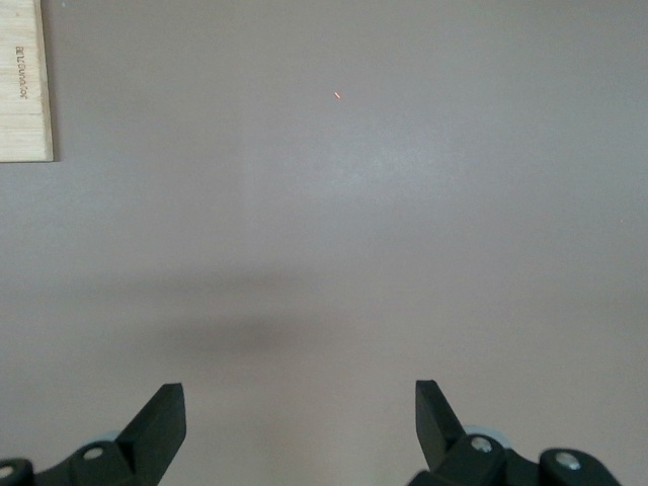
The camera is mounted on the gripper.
Euclidean the bamboo cutting board @ (26, 80)–the point at (306, 126)	386 mm
closer one (the point at (83, 451), the point at (214, 186))	The point at (83, 451)
the bamboo cutting board @ (26, 80) camera depth	531 mm
range to the point at (580, 273)	605 mm
camera range to the point at (442, 373)	613 mm
